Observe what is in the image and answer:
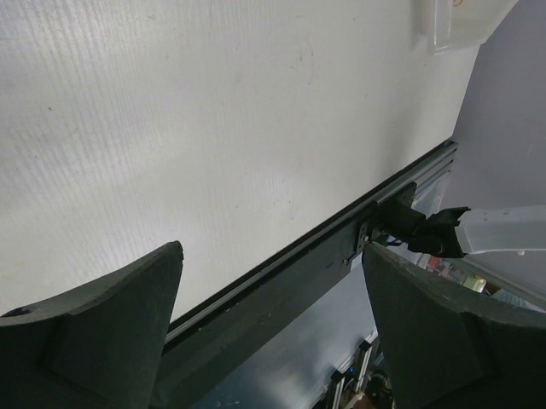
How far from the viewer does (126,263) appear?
27.8 centimetres

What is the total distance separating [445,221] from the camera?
1.747 feet

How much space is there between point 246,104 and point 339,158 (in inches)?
7.39

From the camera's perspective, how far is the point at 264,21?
27.4 centimetres

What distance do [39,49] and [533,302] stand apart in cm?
101.8

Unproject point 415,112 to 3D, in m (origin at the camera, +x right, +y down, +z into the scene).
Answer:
(0.233, -0.163, 0.553)

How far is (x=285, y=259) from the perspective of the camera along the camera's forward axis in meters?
0.46

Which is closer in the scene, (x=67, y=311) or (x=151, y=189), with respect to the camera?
(x=67, y=311)

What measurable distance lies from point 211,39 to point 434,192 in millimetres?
714

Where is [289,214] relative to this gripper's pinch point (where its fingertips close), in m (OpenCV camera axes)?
(0.019, -0.012, 0.269)

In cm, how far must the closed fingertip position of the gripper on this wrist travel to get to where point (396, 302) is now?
6.0

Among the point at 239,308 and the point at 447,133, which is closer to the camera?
the point at 239,308

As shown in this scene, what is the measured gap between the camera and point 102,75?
0.21 meters

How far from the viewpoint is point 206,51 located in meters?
0.25

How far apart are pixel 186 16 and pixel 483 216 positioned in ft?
1.56

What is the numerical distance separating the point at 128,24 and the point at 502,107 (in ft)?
2.44

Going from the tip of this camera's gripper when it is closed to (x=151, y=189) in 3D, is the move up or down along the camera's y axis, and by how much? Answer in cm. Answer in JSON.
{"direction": "up", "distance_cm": 3.3}

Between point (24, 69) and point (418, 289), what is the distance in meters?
0.22

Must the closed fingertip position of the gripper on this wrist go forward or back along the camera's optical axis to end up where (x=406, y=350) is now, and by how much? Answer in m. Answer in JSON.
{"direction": "back", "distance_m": 0.050}

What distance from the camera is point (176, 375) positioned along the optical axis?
38.8 centimetres

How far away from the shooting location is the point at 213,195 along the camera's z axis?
31.5 cm

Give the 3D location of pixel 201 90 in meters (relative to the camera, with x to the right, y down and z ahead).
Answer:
(-0.057, -0.093, 0.260)

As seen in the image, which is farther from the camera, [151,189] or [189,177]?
[189,177]

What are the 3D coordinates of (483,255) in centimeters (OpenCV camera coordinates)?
(53.2, 11.6, 84.8)

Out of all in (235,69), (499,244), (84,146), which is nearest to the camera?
(84,146)

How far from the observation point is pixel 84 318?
73 millimetres

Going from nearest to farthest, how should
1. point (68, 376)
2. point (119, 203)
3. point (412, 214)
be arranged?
point (68, 376) → point (119, 203) → point (412, 214)
